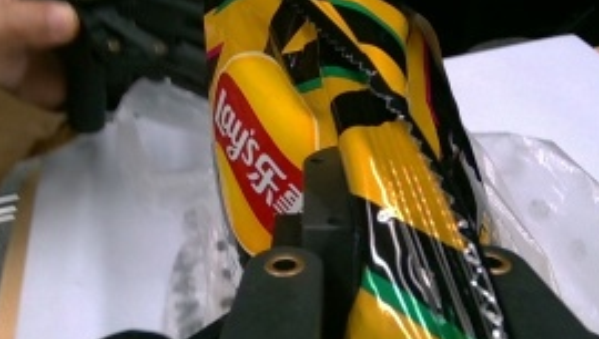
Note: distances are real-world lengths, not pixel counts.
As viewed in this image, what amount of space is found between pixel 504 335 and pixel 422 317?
11mm

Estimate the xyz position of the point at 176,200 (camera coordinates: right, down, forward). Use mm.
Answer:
(-86, 22, 345)

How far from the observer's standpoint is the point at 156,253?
1.033 ft

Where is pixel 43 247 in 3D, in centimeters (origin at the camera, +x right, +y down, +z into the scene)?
(-16.7, 5.1, 32.3)

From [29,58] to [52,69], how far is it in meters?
0.018

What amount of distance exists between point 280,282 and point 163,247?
26.8cm

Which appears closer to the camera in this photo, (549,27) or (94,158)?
(94,158)

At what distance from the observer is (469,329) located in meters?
0.063

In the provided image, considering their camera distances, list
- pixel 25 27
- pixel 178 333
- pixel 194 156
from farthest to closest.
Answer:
pixel 194 156
pixel 178 333
pixel 25 27

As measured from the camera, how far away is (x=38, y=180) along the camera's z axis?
36.6 centimetres

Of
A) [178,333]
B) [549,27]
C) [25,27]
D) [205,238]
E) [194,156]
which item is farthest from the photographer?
[549,27]

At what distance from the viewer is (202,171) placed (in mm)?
363

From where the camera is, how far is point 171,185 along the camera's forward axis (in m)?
0.355

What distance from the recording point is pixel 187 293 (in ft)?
0.966

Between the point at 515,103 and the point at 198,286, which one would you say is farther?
the point at 515,103

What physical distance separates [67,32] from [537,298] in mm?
240

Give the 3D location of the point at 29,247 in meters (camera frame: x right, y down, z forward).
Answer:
(-0.177, 0.051, 0.324)

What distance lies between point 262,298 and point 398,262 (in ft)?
0.066

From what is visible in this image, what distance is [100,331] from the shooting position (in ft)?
0.922

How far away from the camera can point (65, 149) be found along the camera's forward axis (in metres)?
0.386

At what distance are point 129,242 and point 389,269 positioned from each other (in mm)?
283

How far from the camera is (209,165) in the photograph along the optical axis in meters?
0.368

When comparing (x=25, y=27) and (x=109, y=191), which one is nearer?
(x=25, y=27)
